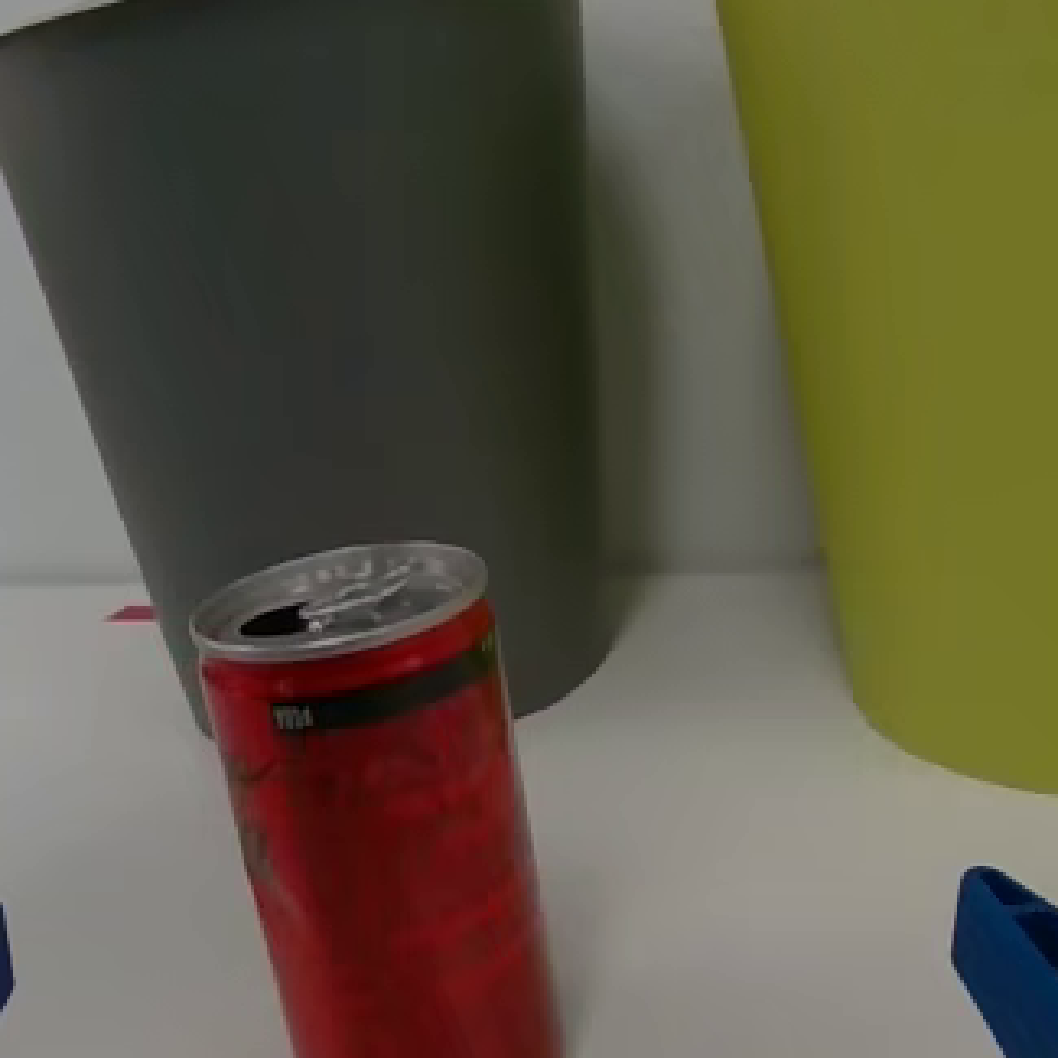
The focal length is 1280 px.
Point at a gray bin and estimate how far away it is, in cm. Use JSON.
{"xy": [307, 304], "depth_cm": 35.3}
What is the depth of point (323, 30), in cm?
32.4
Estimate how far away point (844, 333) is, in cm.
31.7
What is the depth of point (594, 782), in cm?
36.5
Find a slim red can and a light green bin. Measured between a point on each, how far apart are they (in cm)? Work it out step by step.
Slim red can: pixel (392, 848), depth ≈ 20.9 cm
Light green bin: pixel (1027, 258), depth ≈ 27.0 cm
Offset in the image plane ≈ 17.1 cm
Depth offset = 27.0 - 20.9 = 6.1 cm
Total distance = √(offset in the image plane² + depth offset²) = √(17.1² + 6.1²) = 18.2 cm
